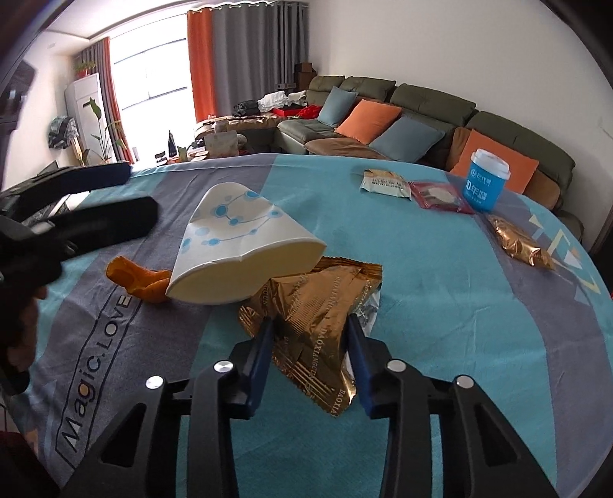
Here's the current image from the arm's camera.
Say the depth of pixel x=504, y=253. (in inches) Roughly 7.2 inches from the viewpoint.
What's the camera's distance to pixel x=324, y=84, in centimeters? I'd say 210.8 centimeters.
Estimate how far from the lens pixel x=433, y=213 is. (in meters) Looks like 0.226 meters.
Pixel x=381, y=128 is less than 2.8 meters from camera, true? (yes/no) yes
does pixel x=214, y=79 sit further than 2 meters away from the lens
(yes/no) yes
